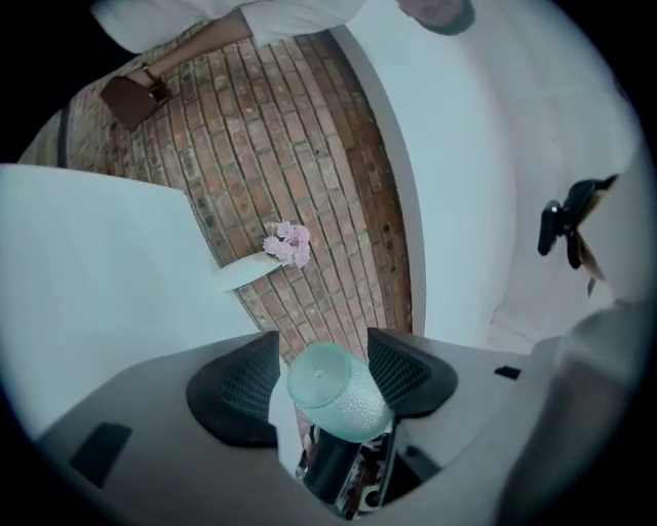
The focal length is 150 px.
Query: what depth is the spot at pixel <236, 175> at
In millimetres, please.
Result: 389 mm
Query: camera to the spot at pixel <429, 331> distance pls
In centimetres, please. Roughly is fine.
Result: 68 cm
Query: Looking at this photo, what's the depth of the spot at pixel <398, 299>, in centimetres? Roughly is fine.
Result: 73 cm
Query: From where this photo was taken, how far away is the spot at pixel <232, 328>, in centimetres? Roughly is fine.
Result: 37 cm
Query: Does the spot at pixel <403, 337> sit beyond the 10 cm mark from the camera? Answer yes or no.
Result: No
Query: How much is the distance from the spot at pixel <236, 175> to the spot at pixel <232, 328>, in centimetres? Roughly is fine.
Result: 44 cm
